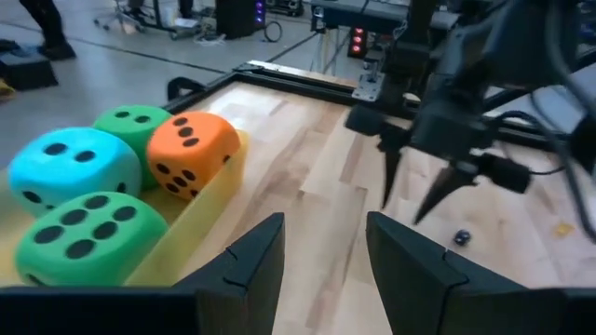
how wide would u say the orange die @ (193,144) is I'd estimate 10.2 centimetres.
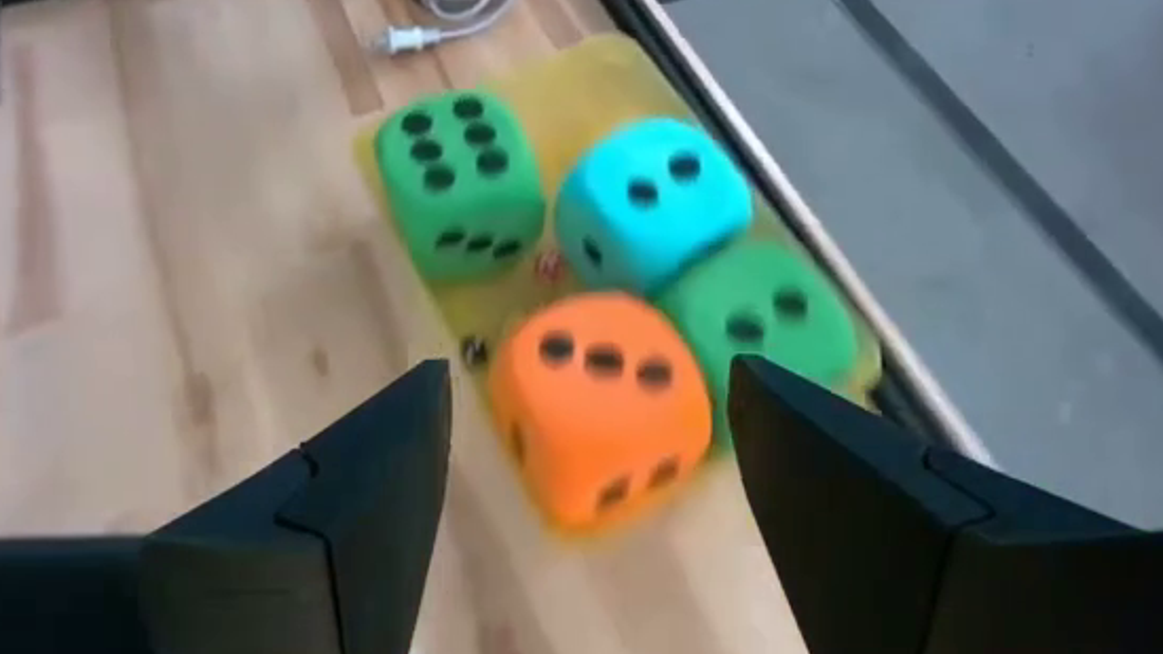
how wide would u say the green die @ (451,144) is I'd estimate 7.5 centimetres.
